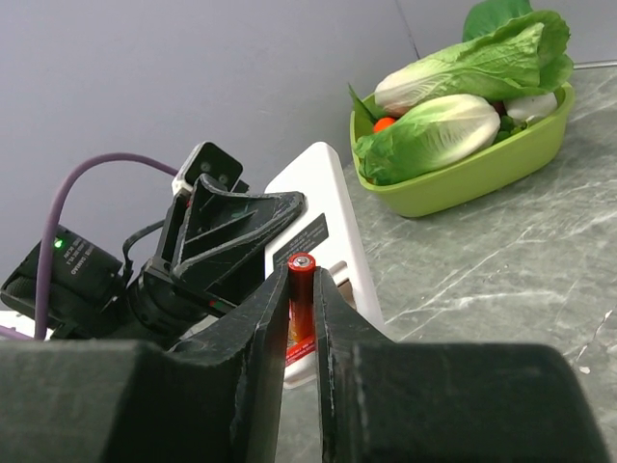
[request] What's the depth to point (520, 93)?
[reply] Point (520, 93) sits about 41.3 centimeters away.
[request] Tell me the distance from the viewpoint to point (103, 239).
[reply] Close to 59.7 centimeters.
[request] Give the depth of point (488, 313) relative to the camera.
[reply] I'd estimate 37.6 centimeters.
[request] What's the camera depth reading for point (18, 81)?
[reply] Looks like 50.6 centimeters.
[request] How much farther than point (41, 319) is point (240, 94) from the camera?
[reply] Point (240, 94) is 40.8 centimeters farther back.
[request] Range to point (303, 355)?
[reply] Around 14.8 centimeters.
